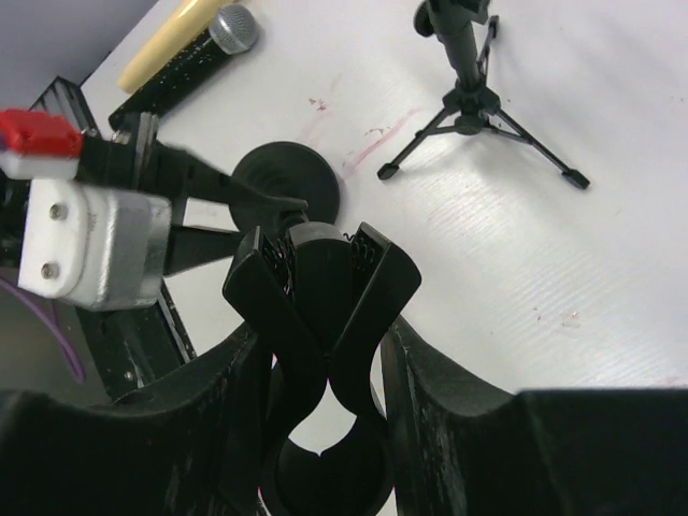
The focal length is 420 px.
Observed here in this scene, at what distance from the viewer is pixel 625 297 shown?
33.3 centimetres

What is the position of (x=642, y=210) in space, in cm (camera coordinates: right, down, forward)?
(23.6, -4.0, 33.4)

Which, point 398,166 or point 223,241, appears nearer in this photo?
point 223,241

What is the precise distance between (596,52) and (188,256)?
0.372 meters

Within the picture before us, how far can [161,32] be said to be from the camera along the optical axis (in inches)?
20.73

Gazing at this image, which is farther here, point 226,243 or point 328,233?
point 226,243

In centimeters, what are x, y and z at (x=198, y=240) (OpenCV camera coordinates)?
(-8.2, -1.1, 23.2)

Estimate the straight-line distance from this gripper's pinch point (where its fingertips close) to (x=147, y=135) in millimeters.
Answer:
130

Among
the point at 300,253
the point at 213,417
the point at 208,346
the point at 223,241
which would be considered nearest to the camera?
the point at 213,417

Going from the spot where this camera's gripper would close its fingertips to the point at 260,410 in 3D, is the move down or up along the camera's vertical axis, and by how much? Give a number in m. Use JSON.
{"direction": "down", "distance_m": 0.018}

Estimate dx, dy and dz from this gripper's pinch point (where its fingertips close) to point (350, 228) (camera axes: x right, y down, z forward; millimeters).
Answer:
(10, -52, 284)

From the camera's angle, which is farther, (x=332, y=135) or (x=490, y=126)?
(x=332, y=135)

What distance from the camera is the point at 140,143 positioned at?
19.8 centimetres

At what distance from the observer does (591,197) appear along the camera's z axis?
1.148ft

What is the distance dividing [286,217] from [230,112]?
0.959 ft

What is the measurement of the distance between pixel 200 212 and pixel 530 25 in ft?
1.326

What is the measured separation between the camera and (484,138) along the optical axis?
0.390m

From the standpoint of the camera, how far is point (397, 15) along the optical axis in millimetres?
438

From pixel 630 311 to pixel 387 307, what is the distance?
0.994 ft

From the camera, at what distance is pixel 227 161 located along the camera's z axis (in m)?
0.507

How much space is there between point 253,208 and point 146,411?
212 millimetres

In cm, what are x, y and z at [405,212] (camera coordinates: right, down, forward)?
(5.7, -4.7, 41.3)

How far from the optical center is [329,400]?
1.389 ft

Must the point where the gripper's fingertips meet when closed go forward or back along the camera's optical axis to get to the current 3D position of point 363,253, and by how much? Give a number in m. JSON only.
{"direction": "back", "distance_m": 0.020}

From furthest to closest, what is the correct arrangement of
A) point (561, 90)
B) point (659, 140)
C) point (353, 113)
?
point (353, 113) > point (561, 90) > point (659, 140)

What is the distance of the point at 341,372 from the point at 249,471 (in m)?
0.036

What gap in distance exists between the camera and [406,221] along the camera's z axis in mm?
411
